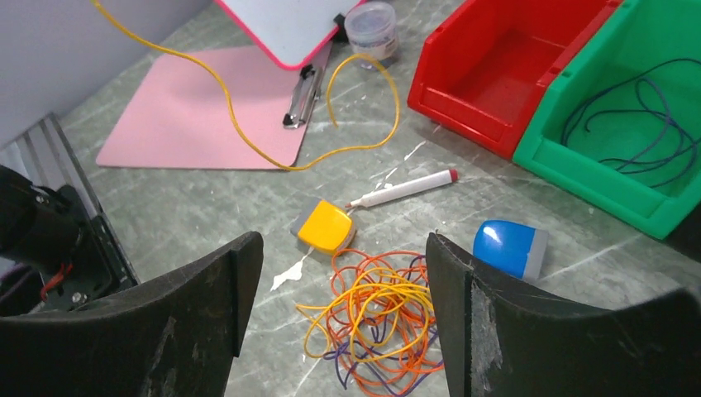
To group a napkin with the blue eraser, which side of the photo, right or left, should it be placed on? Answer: Right.
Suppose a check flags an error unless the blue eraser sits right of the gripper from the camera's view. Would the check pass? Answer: Yes.
